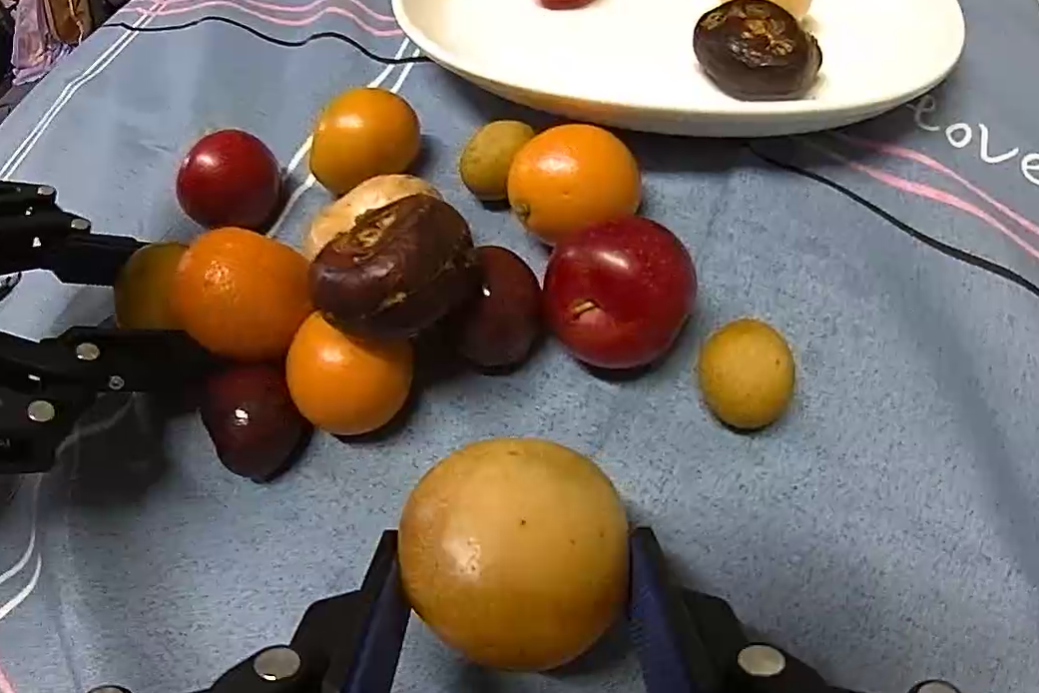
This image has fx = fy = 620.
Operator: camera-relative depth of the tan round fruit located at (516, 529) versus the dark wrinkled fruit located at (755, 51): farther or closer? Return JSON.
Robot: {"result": "closer"}
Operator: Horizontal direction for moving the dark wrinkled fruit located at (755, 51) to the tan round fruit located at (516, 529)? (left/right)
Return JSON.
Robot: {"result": "left"}
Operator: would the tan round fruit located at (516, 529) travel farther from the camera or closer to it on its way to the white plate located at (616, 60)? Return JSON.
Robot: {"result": "farther"}
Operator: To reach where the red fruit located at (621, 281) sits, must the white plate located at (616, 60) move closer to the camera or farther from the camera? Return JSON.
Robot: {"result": "closer"}
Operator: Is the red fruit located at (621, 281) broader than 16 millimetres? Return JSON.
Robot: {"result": true}
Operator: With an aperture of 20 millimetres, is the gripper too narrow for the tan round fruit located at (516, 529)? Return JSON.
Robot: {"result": true}
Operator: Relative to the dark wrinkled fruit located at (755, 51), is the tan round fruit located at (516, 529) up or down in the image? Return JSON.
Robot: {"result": "down"}
